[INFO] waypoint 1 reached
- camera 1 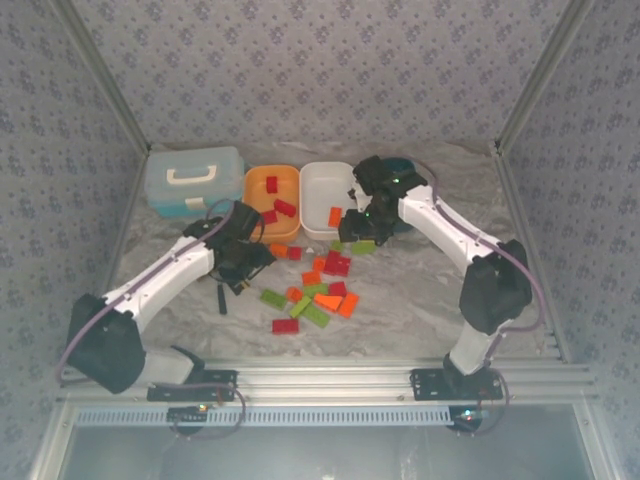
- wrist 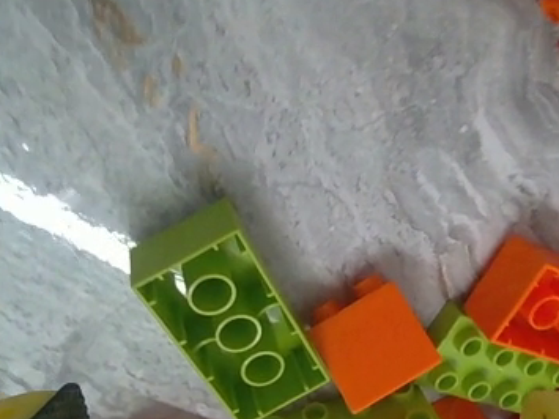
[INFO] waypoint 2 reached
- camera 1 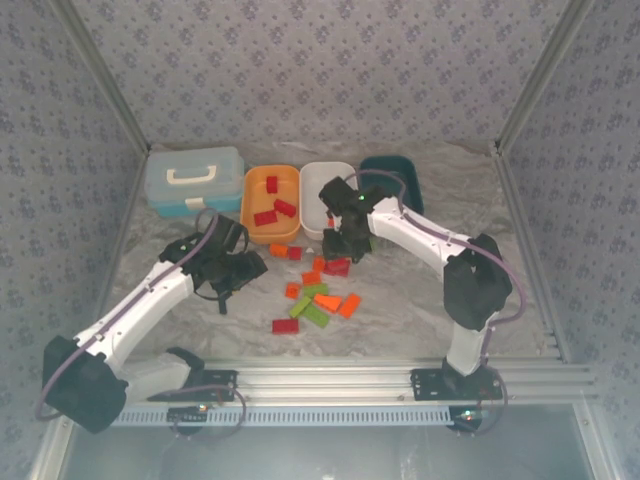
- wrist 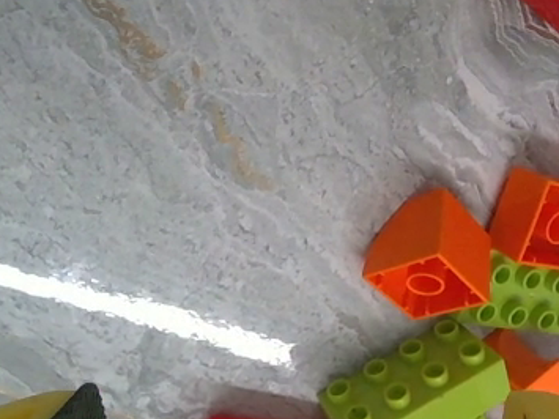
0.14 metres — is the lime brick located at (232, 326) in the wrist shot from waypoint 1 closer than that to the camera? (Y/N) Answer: N
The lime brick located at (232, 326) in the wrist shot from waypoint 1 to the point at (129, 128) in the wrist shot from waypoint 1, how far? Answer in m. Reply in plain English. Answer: Looks like 0.064 metres.
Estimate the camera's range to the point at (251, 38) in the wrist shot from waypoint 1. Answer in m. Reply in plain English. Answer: I'd say 0.160 metres.
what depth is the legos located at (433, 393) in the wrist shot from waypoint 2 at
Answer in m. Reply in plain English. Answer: 0.218 metres.
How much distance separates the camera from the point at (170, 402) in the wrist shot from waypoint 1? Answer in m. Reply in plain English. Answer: It's roughly 0.209 metres from the lens.
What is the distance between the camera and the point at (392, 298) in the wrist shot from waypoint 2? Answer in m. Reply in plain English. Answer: 0.221 metres, roughly.
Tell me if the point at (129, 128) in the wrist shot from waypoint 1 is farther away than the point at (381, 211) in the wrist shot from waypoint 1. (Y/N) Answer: N
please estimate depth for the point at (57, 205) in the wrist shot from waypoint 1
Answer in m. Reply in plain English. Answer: Roughly 0.168 metres from the viewpoint.
